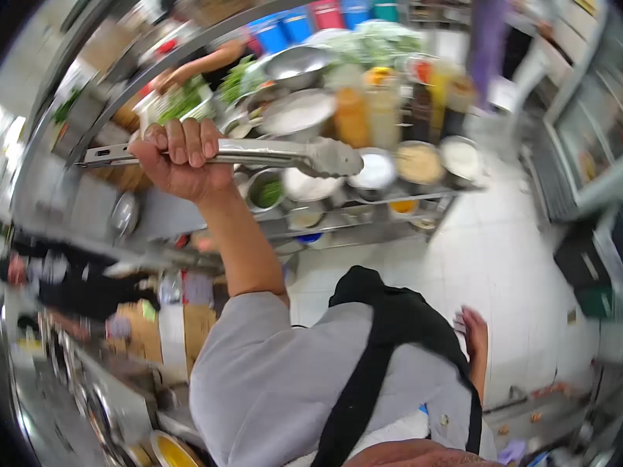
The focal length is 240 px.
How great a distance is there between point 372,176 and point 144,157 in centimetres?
48.4

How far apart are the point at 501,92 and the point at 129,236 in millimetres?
2236

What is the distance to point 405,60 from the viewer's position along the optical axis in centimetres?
53.8

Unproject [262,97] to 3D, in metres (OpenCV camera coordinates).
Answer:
(-0.162, -0.437, 0.668)

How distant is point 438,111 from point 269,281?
53.7 cm

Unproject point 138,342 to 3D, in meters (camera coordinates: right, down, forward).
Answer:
(-1.733, 1.059, 1.713)

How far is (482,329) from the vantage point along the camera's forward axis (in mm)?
423

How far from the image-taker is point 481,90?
1.278 ft

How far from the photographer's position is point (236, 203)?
0.938ft

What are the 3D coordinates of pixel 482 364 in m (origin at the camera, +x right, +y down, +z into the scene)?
(0.374, 0.294, 0.369)

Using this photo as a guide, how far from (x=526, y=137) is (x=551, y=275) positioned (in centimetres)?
89.5

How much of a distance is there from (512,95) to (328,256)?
61.62 inches

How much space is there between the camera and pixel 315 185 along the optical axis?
53.9 cm

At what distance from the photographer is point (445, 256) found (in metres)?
1.221

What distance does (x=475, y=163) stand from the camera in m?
0.483

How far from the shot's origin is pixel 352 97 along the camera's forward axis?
1.531 feet

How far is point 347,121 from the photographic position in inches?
19.55

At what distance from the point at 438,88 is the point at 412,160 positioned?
8.28 inches
